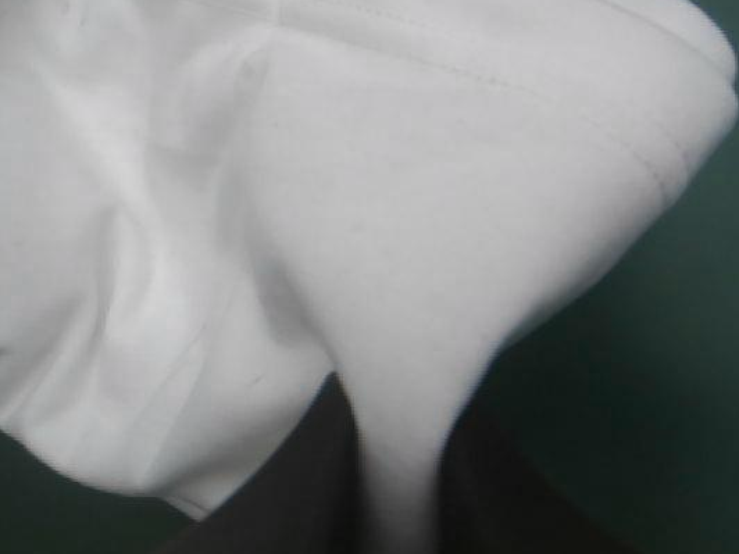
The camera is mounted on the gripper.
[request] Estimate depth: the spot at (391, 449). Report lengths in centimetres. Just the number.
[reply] 10.6
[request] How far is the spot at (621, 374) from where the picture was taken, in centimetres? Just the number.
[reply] 18.6
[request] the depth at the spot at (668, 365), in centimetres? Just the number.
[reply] 18.3
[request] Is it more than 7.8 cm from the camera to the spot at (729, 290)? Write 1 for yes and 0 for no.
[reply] 1
